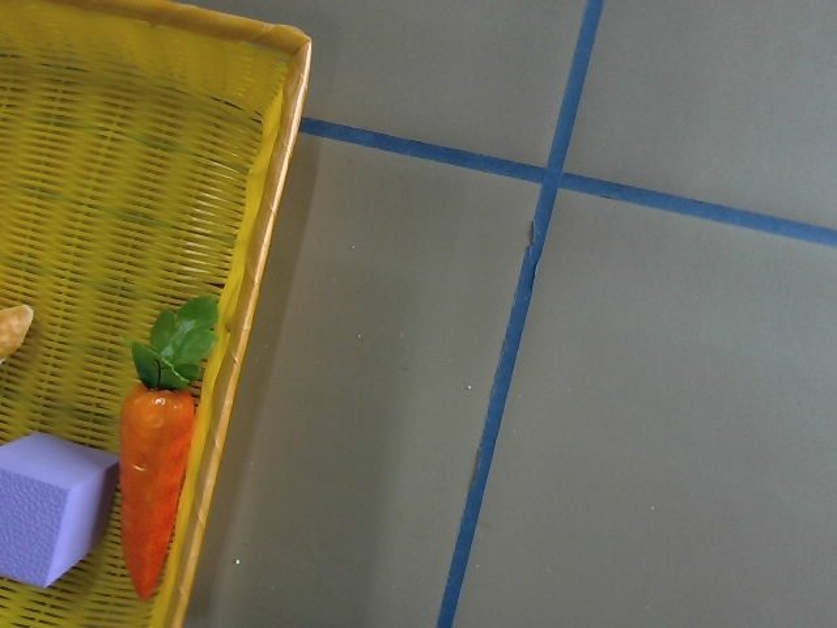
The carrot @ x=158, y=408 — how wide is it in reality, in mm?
41 millimeters
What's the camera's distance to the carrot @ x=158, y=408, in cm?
35.7 centimeters
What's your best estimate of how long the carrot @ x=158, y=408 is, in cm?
16.3 centimeters
